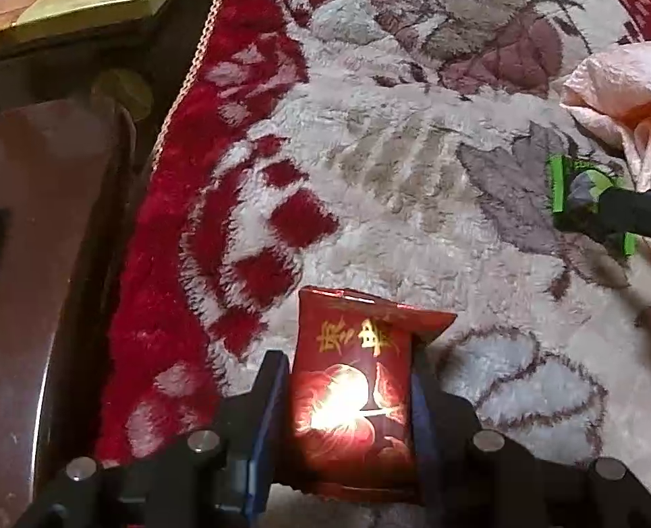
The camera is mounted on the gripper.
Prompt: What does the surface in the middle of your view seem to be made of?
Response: It looks like a soft, fluffy fabric with a plush pile.

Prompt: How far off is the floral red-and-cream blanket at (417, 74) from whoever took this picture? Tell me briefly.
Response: The floral red-and-cream blanket at (417, 74) sits about 28.9 cm away.

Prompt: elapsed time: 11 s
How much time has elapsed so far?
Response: 11 seconds

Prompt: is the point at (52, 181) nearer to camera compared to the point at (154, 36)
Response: Yes

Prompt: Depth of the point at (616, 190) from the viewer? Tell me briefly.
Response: Estimated at 14.8 cm.

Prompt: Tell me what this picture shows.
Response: It shows a gripper's jaws around a red packet with yellow characters, above a plush patterned blanket.

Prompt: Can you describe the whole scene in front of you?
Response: My gripper's two dark jaws are on either side of a shiny red packet with yellow characters, over a fluffy red and cream blanket with a floral pattern. On the right there is a bright green and black item and some bunched pale pink fabric. A dark brown, glossy surface runs along the left side.

